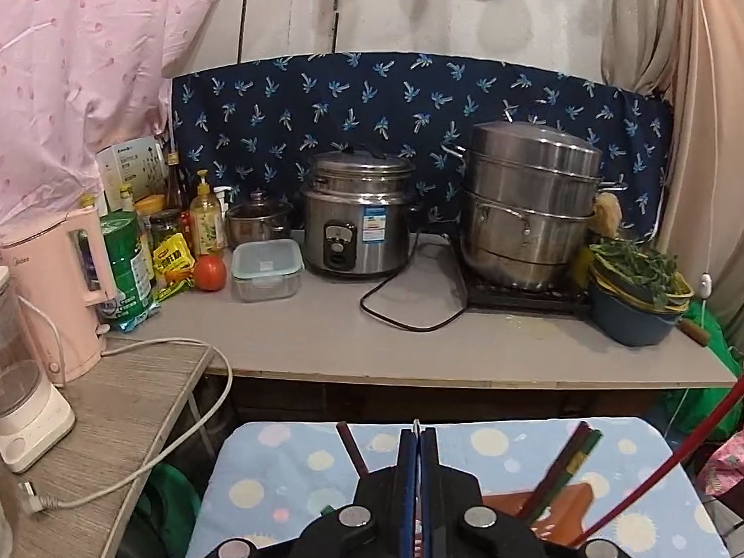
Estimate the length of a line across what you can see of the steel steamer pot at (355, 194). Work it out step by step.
Physical span: about 21.8 cm
Opposite edges: (305, 210), (408, 215)
Span in pixels = sqrt((408 - 305)^2 + (215 - 210)^2) = 103 px
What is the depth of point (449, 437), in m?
0.532
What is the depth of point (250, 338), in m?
0.626
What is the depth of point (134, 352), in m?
0.511
